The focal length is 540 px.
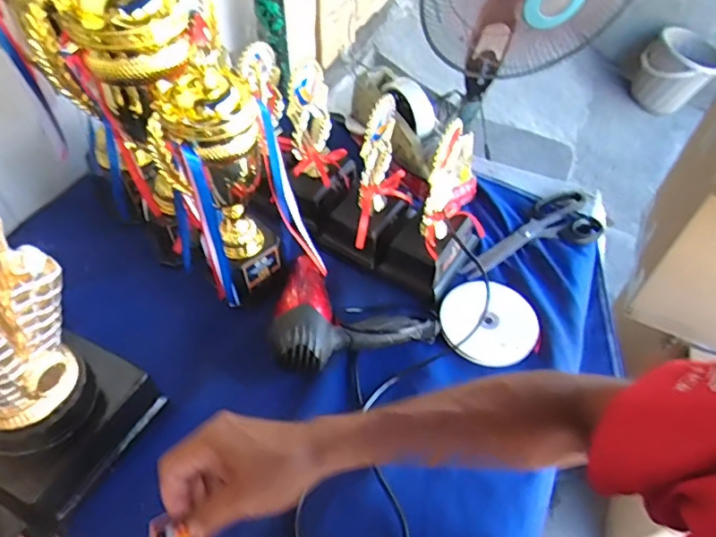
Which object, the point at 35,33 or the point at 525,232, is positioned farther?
the point at 525,232

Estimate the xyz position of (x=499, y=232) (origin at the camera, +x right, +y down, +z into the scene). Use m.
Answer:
(0.186, -0.047, 0.703)

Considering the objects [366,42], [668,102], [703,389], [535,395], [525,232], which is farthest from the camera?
[668,102]

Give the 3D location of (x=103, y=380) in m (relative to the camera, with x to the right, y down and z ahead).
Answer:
(-0.244, 0.107, 0.514)

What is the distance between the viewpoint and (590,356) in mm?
752

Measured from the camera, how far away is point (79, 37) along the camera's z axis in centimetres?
45.3

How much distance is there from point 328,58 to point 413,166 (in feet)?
3.823

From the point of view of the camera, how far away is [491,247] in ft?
2.246

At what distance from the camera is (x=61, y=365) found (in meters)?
0.438

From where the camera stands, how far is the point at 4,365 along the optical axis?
0.394 m

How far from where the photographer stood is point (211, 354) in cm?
60.8

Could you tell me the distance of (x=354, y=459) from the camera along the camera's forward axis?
408 mm

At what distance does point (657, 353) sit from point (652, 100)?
1.333 m

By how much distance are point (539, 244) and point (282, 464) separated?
0.445 m

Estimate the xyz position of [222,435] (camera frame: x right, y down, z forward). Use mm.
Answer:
(-100, 123, 397)

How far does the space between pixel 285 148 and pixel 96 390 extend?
14.59 inches

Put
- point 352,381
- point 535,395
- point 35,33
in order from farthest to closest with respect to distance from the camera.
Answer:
point 352,381 > point 35,33 > point 535,395

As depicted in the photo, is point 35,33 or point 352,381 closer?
point 35,33

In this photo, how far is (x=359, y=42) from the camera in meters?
1.824

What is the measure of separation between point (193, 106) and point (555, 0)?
64.2 cm

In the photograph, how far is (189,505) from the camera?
40.4 cm

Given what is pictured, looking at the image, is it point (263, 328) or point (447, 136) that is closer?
point (447, 136)

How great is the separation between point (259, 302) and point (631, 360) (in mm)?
939
